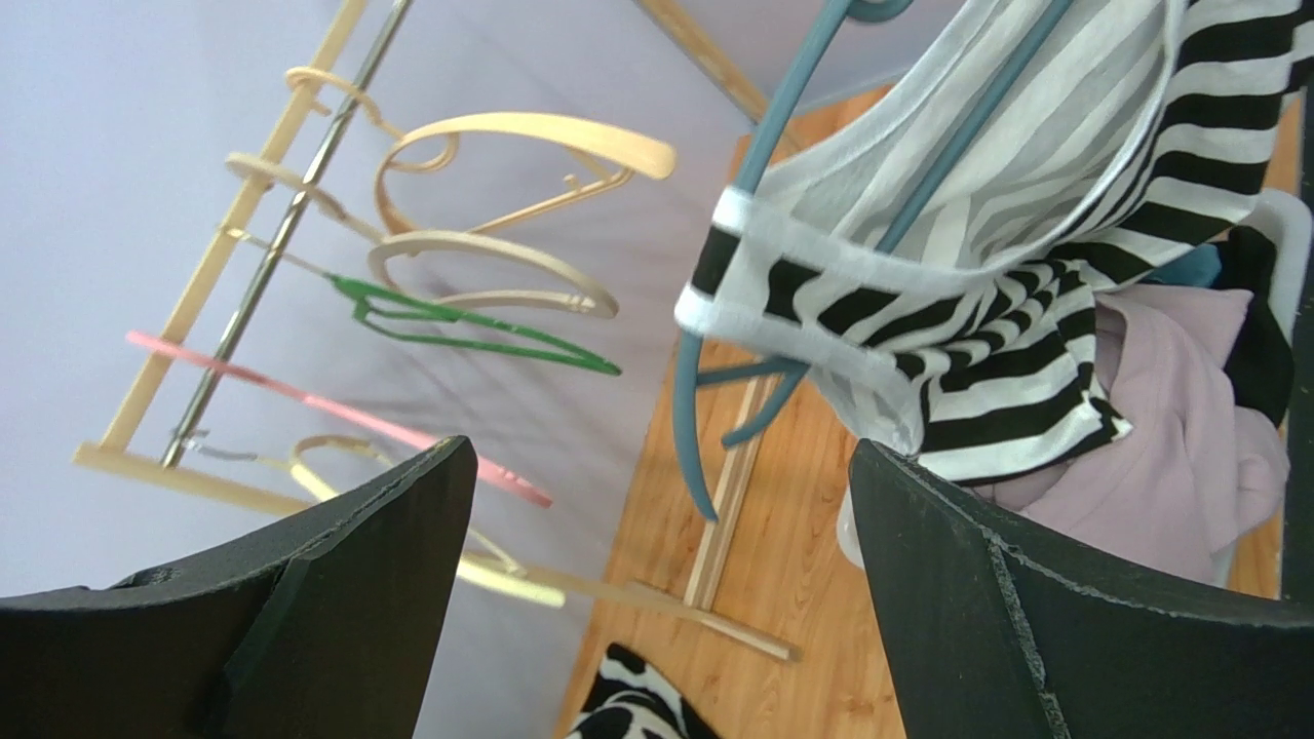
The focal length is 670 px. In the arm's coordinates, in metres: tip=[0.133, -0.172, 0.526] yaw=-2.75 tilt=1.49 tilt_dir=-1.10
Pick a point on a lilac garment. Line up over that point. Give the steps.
Lilac garment: pixel (1170, 491)
Going straight down, the gripper lands at: (1193, 705)
Offset right in the picture ≈ 0.057 m, ignoring height (the point only appears left of the landing spot because of the viewpoint)
Offset up in the picture ≈ 0.083 m
Picture right, in the arm's axes = (cos(yaw), sin(yaw)) = (cos(-2.75), sin(-2.75)) = (-0.924, -0.382)
Picture up, in the arm's axes = (-sin(yaw), cos(yaw)) = (0.382, -0.924)
Move = offset right * picture right + offset up * picture up = 0.057 * (-0.924, -0.382) + 0.083 * (0.382, -0.924) = (-0.021, -0.098) m
Goal = tip + move = (0.133, -0.172) + (-0.021, -0.098) = (0.112, -0.270) m
Distance to move = sqrt((-0.021)^2 + (-0.098)^2) = 0.100 m
Lined up before the move (within 0.02 m)? 0.100 >= 0.02, so no
